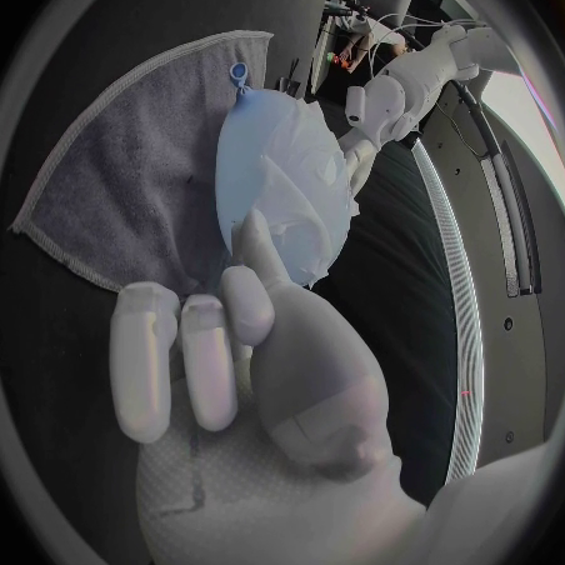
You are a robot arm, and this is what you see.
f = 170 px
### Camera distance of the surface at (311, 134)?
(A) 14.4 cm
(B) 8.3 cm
(A) 14.4 cm

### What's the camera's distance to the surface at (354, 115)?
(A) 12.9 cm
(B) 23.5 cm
(B) 23.5 cm

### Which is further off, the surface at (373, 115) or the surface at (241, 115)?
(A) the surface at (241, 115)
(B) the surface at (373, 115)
(B) the surface at (373, 115)

